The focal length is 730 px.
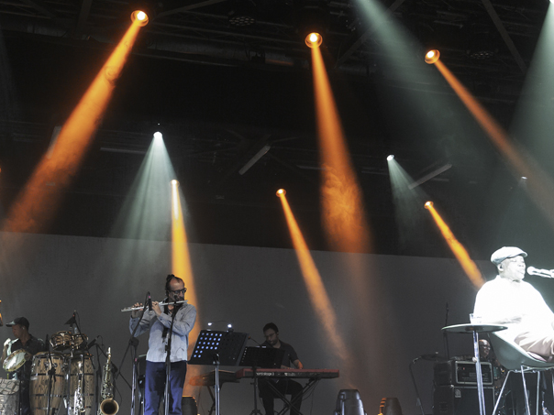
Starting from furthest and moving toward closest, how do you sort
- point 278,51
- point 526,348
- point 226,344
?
point 278,51
point 226,344
point 526,348

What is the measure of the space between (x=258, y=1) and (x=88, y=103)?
2208 millimetres

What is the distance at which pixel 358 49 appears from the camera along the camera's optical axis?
8358mm

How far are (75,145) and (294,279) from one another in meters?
4.37

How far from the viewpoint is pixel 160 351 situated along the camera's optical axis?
721cm

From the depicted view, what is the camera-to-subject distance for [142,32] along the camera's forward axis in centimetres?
789

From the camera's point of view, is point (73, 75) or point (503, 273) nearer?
point (503, 273)

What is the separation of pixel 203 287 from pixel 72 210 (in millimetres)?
2503

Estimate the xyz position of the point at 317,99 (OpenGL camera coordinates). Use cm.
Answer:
(48, 130, -873)

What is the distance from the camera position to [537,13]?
817 centimetres

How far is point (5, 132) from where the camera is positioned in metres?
10.2

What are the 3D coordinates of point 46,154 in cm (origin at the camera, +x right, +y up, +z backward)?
(-352, 81, -1088)

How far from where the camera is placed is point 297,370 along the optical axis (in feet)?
29.6

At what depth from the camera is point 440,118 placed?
9326mm

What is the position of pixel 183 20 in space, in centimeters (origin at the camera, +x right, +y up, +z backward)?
(-107, 215, -823)

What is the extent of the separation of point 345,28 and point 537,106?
2.64 metres

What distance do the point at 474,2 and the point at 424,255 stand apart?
6.05 meters

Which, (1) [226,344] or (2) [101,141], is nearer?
(1) [226,344]

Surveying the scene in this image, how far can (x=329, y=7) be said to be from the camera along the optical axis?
797 centimetres

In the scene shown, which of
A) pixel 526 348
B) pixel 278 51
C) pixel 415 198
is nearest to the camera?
pixel 526 348

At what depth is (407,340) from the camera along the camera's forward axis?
12735 mm

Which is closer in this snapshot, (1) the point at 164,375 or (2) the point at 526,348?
(2) the point at 526,348

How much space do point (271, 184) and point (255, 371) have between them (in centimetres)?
445
